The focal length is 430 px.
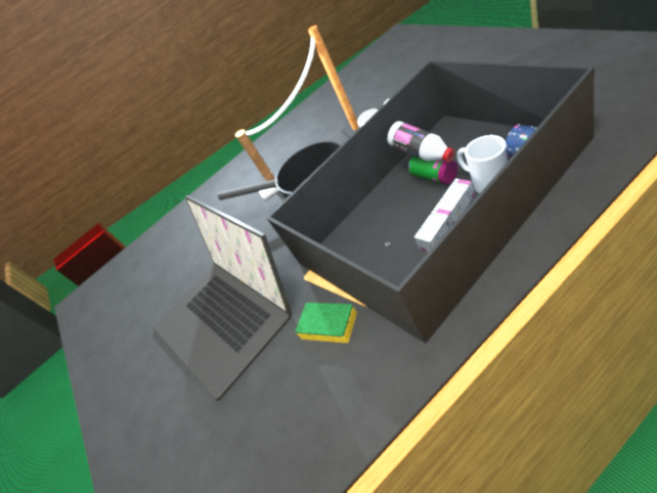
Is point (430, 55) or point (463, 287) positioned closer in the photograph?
point (463, 287)

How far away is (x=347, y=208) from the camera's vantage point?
1.11 m

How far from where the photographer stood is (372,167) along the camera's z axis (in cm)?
111.9

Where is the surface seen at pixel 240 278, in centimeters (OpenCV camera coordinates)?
(-22.5, 8.1, 109.9)

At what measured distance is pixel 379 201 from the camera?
1109 millimetres

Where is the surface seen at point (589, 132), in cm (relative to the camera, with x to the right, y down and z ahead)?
(55.4, -24.2, 93.5)

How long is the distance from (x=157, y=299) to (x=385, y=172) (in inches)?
28.81

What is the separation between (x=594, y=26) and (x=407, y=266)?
142.4 cm

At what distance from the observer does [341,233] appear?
108.9 centimetres

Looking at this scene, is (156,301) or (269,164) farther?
(269,164)

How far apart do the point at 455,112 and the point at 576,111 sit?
37.3 cm

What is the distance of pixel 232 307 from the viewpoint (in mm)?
1062

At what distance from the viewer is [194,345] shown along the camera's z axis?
1031 millimetres

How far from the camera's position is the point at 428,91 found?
115.6 cm

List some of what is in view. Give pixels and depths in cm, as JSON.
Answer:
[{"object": "sponge", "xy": [327, 322], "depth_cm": 88.9}, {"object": "mug", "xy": [484, 166], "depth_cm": 91.6}, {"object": "box", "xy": [445, 213], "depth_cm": 92.9}, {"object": "jar", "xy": [433, 169], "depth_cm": 102.1}]

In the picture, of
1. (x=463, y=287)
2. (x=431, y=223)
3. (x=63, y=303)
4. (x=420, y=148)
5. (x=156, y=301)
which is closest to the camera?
(x=463, y=287)

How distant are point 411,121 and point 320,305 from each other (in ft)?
1.84

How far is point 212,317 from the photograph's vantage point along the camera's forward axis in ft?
3.50
